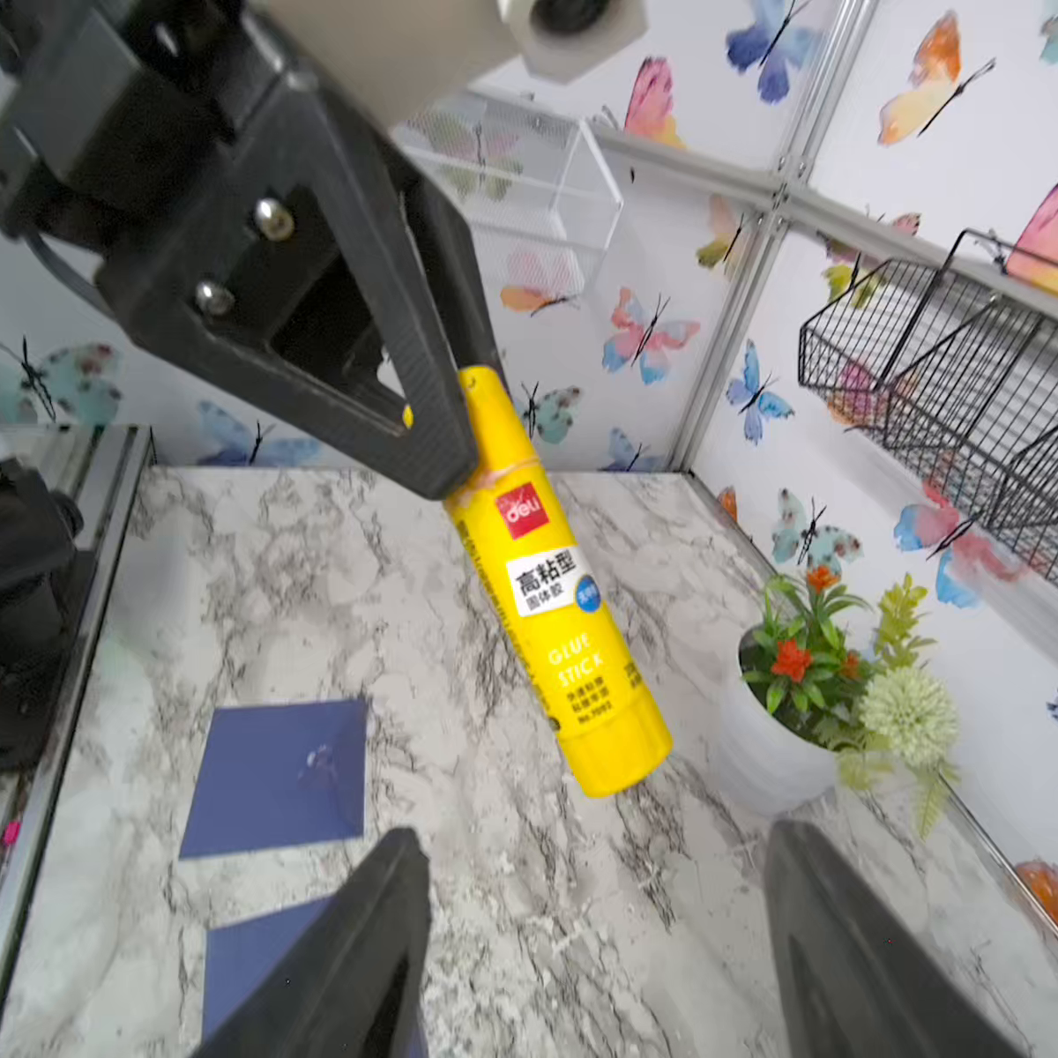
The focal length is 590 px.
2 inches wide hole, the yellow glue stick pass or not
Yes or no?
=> Yes
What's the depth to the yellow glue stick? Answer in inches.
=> 4.5 inches
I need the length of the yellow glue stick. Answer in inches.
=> 2.7 inches
